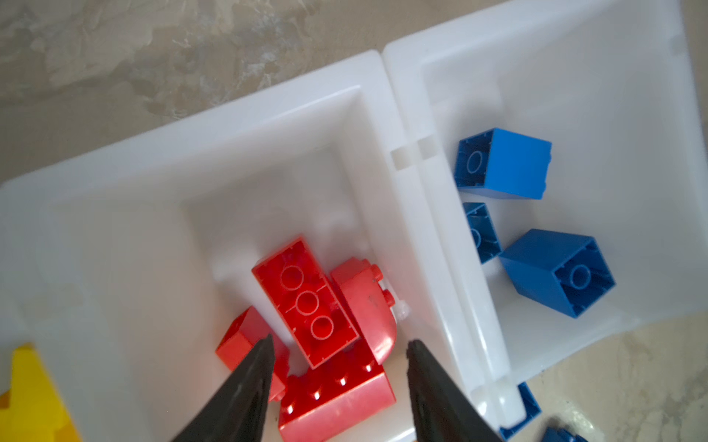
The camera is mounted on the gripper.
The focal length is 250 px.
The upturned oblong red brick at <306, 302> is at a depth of 5in.
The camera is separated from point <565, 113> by 6in.
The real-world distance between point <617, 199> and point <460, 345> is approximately 5in.
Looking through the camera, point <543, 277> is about 6in away.
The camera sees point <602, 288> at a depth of 6in.
